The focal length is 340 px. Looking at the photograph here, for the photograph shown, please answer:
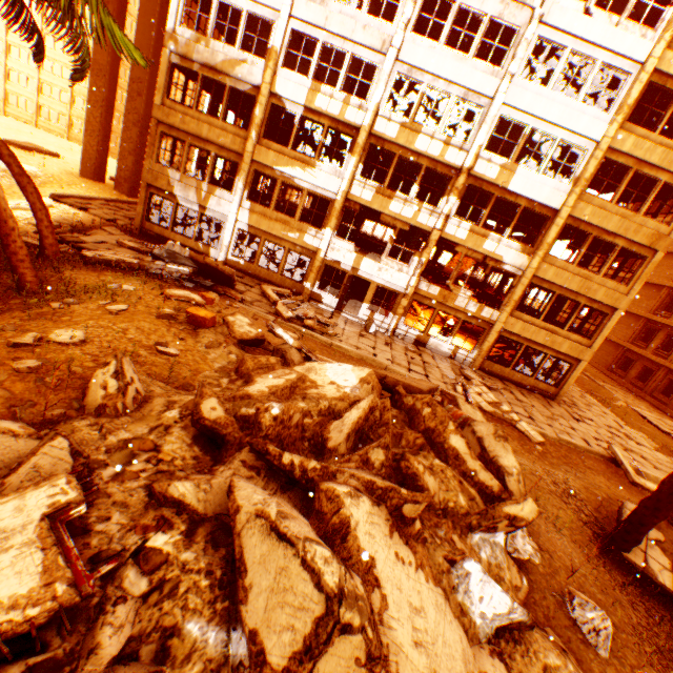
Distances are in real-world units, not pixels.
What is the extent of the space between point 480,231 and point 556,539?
1337cm

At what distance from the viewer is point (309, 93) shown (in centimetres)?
1548

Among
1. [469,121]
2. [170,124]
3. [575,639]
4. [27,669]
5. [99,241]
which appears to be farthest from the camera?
[469,121]

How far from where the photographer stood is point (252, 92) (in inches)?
624

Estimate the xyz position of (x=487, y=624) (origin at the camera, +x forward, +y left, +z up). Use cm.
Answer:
(440, -197, -376)

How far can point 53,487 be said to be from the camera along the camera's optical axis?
3.03 metres

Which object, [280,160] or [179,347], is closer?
[179,347]

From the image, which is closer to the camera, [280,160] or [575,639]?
[575,639]

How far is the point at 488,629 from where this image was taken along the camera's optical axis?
14.4 ft

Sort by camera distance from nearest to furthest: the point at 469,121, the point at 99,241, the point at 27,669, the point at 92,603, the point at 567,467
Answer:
1. the point at 27,669
2. the point at 92,603
3. the point at 567,467
4. the point at 99,241
5. the point at 469,121

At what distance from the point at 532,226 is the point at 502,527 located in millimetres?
24681

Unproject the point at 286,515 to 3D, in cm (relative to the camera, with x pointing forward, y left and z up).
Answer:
(304, 45, -162)

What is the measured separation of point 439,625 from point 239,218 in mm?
17843

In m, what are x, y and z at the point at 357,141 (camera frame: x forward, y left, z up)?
(15.70, -0.96, 9.10)

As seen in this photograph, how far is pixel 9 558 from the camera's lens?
99.0 inches

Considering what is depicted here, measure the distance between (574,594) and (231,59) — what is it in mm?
21659

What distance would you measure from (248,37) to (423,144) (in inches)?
518

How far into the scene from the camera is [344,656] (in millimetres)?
2508

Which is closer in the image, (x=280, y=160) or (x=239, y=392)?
(x=239, y=392)

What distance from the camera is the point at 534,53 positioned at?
53.0ft

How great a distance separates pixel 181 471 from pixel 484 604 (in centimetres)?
434

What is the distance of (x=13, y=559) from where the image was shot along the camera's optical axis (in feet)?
8.25

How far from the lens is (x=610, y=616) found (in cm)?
616
